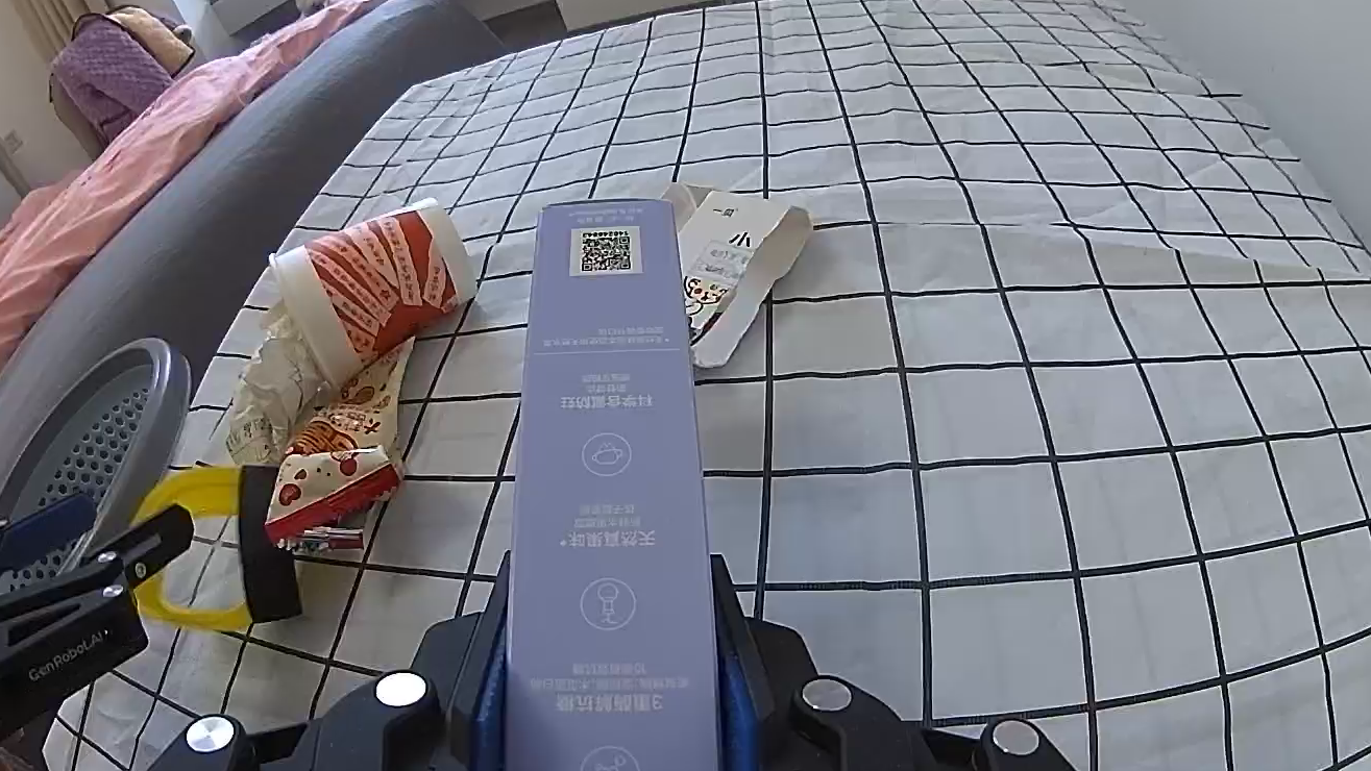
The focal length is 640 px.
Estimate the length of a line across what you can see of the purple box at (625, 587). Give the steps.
True size ≈ 3.1 cm
Opposite edges: (511, 590), (710, 586)
Size in pixels = √((710 - 511)² + (590 - 586)²) = 199 px
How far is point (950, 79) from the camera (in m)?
0.323
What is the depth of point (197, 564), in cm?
24.4
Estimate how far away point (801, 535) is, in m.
0.179
